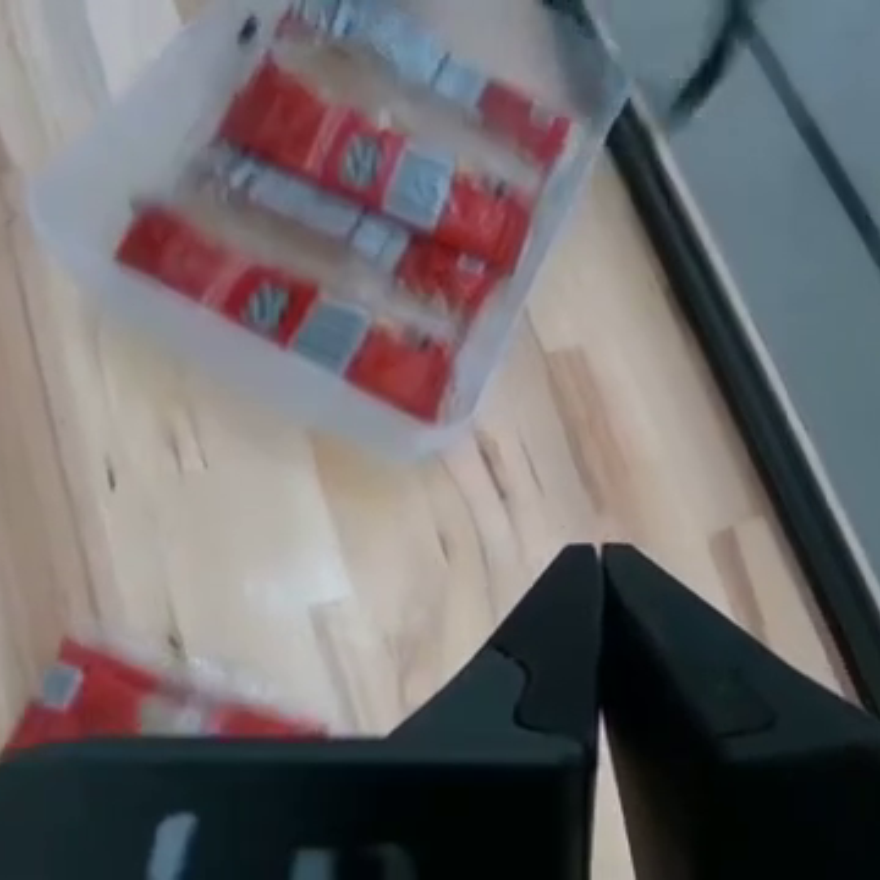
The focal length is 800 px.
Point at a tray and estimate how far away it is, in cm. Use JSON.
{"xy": [221, 367], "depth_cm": 36.1}
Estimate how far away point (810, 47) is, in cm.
213.5
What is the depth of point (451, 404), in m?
0.377
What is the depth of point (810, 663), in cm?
40.0
